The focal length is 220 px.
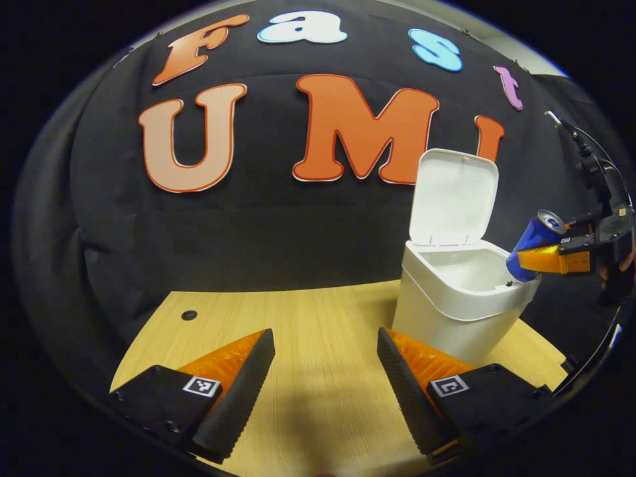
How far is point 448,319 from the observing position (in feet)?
0.715

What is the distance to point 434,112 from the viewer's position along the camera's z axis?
413mm

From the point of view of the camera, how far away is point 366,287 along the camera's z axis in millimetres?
645

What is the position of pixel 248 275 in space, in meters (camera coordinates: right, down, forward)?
(-0.203, 0.122, 0.582)

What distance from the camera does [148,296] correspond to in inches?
20.17

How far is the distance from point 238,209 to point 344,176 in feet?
0.887

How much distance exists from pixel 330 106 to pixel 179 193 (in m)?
0.427

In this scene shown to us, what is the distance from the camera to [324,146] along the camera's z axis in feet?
1.461

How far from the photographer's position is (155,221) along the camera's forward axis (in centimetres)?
45.3

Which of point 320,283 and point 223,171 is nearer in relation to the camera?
point 223,171

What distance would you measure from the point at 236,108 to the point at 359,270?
607 millimetres

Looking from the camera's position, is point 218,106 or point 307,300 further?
point 307,300

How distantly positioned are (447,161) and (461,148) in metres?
0.300

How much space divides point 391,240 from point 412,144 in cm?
31.8

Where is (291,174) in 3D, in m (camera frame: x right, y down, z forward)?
(-0.061, -0.169, 0.470)

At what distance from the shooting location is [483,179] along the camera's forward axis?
30.7 cm

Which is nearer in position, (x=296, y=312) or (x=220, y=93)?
(x=220, y=93)

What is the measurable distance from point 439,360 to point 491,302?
0.582ft

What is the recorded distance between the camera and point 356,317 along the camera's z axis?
1.725 feet

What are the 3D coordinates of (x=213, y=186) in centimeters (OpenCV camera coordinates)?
(-24.7, -14.0, 44.6)

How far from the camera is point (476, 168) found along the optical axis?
11.58 inches
